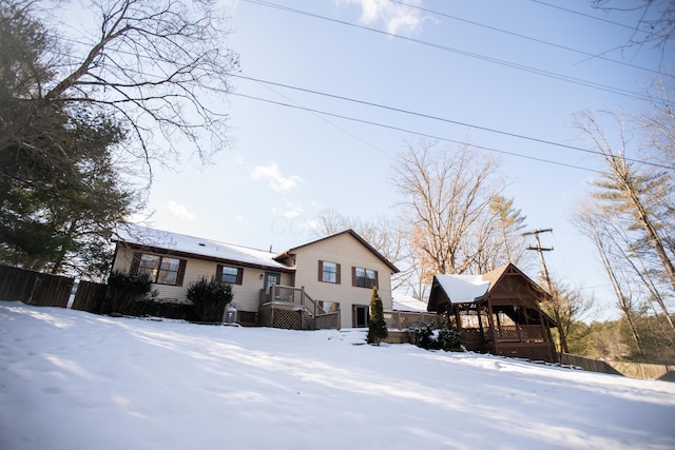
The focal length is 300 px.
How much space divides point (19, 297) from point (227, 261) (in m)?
8.09

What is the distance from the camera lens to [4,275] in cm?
1045

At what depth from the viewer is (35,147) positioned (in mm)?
5773

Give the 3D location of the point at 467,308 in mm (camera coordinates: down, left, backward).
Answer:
(5039, -7878, -17938)

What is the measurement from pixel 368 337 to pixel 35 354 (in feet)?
35.7

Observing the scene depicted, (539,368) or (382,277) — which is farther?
(382,277)

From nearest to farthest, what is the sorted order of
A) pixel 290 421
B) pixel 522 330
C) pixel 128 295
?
1. pixel 290 421
2. pixel 128 295
3. pixel 522 330

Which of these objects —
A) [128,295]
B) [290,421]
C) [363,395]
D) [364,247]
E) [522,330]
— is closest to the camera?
[290,421]

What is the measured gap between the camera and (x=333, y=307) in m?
19.7

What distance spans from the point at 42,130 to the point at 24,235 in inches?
225

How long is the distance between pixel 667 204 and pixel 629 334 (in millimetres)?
16210

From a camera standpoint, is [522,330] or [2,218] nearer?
[2,218]

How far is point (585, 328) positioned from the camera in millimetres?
27828

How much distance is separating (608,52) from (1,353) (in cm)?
1016

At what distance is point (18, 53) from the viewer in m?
5.66

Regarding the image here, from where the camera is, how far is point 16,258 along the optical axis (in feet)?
34.3

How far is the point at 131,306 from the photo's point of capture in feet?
42.9

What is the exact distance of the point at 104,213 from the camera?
7.58m

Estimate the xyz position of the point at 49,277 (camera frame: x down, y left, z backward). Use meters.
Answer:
(2.07, 11.33, -11.65)

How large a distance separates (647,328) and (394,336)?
20061mm

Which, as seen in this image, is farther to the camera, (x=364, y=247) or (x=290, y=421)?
(x=364, y=247)

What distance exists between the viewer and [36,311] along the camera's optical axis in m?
9.70

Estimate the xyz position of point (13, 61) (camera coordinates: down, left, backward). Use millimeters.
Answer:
(-3131, 6211, -5680)
